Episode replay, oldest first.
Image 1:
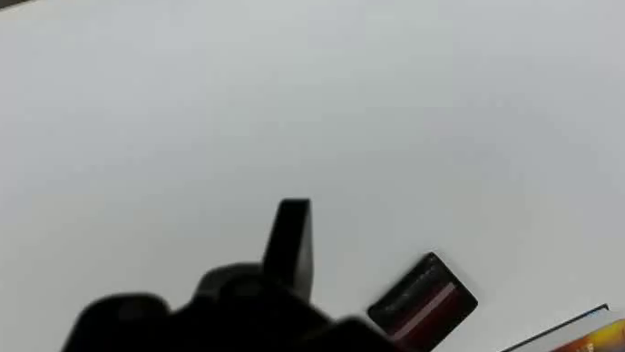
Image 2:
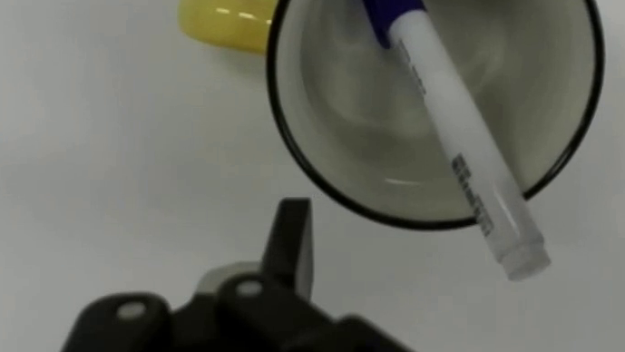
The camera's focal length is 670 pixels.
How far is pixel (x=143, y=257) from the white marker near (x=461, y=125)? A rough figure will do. 16 cm.
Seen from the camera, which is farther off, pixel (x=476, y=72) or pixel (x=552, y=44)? Pixel (x=476, y=72).
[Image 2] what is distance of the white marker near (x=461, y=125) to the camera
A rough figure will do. 20 cm.
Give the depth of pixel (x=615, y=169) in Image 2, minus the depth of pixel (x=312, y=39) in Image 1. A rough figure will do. -44 cm.
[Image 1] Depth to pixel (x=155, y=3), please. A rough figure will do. 69 cm.
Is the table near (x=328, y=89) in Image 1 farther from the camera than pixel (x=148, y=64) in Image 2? Yes.
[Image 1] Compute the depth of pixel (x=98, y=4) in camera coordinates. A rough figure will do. 68 cm.
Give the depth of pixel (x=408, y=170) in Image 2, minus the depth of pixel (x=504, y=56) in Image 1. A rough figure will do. -51 cm.
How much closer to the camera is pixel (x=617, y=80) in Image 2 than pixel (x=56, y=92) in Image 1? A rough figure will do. 43 cm.
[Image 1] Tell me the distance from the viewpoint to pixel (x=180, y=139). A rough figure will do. 72 cm.
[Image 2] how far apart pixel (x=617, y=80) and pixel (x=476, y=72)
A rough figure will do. 6 cm.
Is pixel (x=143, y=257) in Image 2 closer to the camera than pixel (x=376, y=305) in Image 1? Yes.
